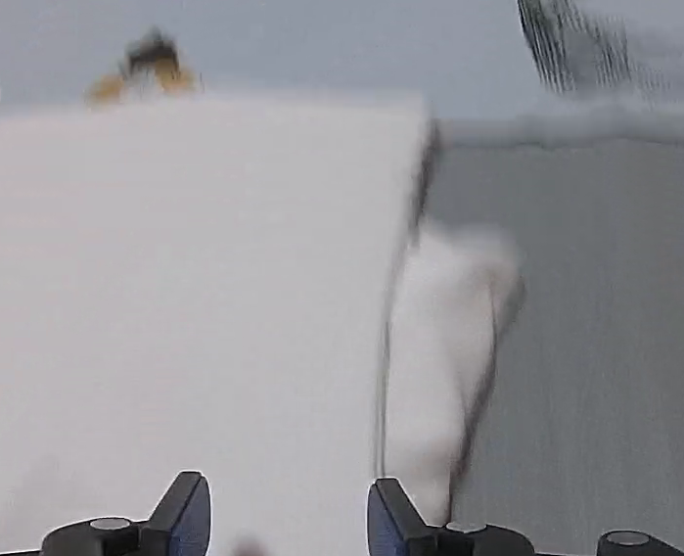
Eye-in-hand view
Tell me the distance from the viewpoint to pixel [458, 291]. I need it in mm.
284 mm.
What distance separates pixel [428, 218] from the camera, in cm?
Maybe 30.9 cm.
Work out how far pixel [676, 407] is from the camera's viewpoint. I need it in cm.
Close to 25.3 cm.
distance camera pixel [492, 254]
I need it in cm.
The camera is 29.5 cm from pixel [492, 254].
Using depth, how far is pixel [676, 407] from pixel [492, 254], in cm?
About 9.6 cm apart.
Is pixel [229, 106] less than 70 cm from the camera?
Yep.
